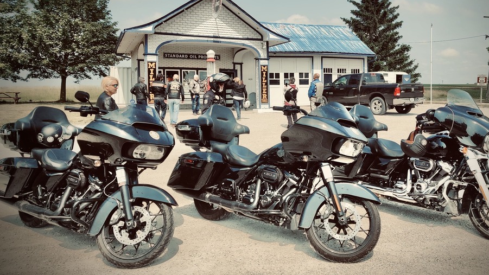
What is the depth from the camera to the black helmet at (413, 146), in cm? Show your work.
Edge pixels: (400, 144), (427, 144)
Physical span across the line of sight ≈ 29.9 cm
Span in the image = 427 - 400 = 27 px
Focal length ≈ 400 px
Distance from the camera = focal length * physical span / span in the image = 400 * 29.9 / 27 = 443.0 cm
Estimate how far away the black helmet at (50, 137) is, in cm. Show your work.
Edge pixels: (36, 138), (63, 138)
Physical span across the line of sight ≈ 29.0 cm
Span in the image = 63 - 36 = 27 px
Distance from the camera = focal length * physical span / span in the image = 400 * 29.0 / 27 = 429.6 cm
